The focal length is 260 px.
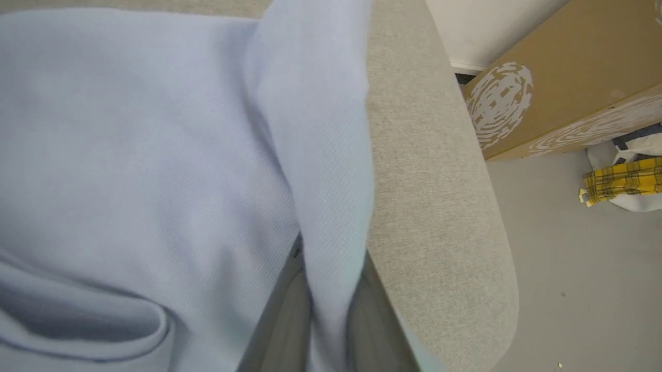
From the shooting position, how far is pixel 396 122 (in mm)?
228

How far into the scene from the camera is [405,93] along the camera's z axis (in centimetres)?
24.0

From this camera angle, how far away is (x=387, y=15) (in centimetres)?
27.0

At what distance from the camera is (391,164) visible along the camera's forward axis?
0.699ft

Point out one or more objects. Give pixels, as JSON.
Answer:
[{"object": "garment", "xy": [155, 155]}]

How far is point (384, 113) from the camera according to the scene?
0.228 meters

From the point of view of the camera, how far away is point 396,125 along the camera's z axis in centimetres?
22.6

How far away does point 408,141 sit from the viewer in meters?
0.221
